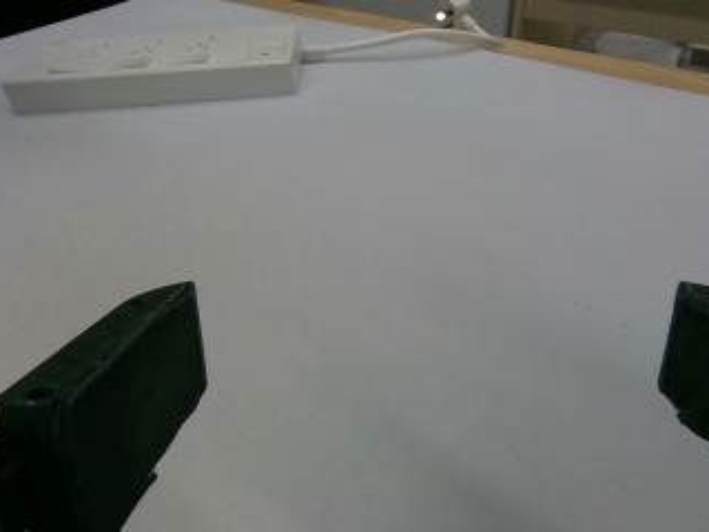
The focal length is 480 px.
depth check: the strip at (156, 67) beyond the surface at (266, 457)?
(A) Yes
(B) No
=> (A) Yes
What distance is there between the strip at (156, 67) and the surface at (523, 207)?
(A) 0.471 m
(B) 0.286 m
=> (B) 0.286 m
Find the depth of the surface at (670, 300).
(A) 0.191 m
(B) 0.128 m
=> (A) 0.191 m
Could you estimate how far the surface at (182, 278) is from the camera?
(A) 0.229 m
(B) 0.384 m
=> (A) 0.229 m
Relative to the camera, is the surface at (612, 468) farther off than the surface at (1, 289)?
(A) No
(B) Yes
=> (A) No
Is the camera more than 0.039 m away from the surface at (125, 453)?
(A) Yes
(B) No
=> (A) Yes
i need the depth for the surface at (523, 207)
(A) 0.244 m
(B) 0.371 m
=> (A) 0.244 m
